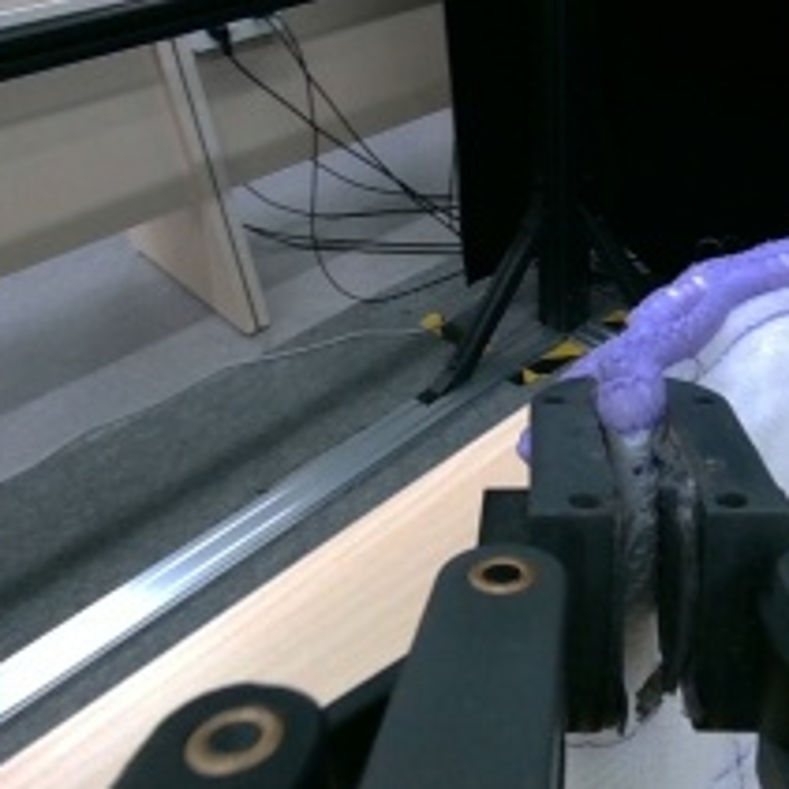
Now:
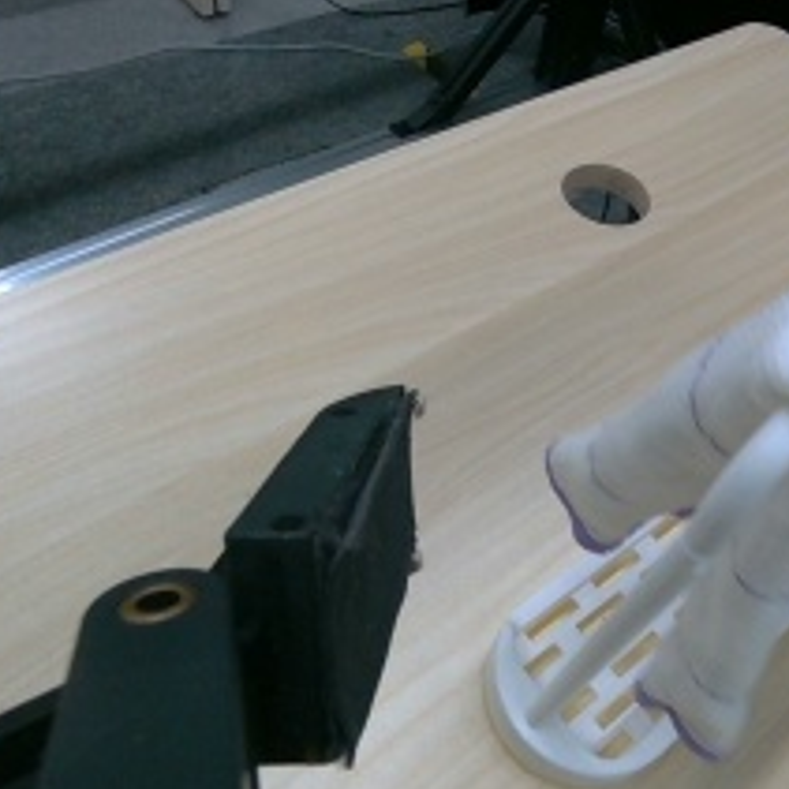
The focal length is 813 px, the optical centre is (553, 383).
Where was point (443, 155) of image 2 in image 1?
[403, 511]
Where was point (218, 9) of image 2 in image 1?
[259, 325]
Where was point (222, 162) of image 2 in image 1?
[275, 462]
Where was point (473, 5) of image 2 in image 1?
[471, 273]
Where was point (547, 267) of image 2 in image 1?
hidden
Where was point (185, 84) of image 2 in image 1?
[237, 397]
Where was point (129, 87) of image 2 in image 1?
[191, 411]
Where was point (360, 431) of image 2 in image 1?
on the gripper
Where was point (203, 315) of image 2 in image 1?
hidden
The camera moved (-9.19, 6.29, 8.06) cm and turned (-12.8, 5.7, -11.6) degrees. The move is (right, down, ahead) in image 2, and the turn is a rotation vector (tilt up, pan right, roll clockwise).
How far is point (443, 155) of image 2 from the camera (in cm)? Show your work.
Match in image 1: (403, 511)
Lens distortion: small
Corrected for the turn = (403, 511) rotated by (12.8, -5.7, 11.6) degrees = (314, 289)
Shift in y = 289 - 155 = 134 px
Pixels from centre = 289 - 383 = -94 px
Depth = (focal length · move down - pixels from centre · move ahead) / shift = (813 · 6.29 - (-94) · 8.06) / 134 = (5113.77 - (-757.64)) / 134 = 5871.41 / 134 = 43.8 cm
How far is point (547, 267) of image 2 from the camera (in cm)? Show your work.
Match in image 1: hidden, so can't triangulate
Depth by eye ≈ 39.7 cm
